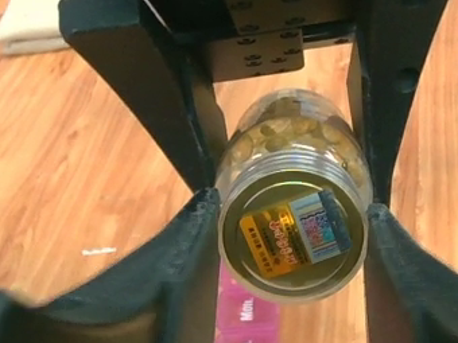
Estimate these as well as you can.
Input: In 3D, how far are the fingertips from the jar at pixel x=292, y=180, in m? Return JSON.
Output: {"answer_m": 0.018}
